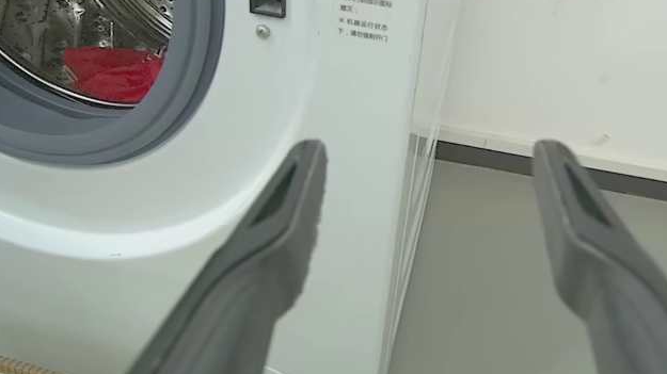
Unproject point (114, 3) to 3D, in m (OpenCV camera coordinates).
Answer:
(-0.314, -0.269, 0.796)

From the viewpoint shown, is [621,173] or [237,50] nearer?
[237,50]

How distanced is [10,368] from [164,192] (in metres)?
0.208

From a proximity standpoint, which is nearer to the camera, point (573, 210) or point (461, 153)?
point (573, 210)

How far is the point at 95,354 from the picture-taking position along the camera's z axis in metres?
0.592

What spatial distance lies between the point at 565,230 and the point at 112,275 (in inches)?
18.80

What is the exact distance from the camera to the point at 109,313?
0.538 meters

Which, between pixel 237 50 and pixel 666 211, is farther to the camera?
pixel 666 211

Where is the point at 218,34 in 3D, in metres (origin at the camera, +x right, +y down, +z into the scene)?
(-0.075, -0.101, 0.353)

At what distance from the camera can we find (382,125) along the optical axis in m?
0.331

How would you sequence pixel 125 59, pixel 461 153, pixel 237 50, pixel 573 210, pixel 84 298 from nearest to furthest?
1. pixel 573 210
2. pixel 237 50
3. pixel 84 298
4. pixel 125 59
5. pixel 461 153

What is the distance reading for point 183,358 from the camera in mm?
72

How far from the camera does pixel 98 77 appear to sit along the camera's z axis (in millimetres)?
601

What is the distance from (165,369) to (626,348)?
2.35 inches

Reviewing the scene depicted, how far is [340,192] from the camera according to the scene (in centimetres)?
37.2

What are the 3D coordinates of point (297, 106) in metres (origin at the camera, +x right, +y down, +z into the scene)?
(-0.023, -0.053, 0.347)

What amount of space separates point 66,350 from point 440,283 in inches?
18.30

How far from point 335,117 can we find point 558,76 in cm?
68.3

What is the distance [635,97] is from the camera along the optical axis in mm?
845

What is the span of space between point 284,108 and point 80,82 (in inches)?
13.19

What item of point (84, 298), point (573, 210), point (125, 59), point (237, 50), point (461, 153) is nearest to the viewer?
point (573, 210)

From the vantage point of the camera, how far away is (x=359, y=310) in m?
0.442

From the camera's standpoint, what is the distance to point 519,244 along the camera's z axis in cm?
84.9
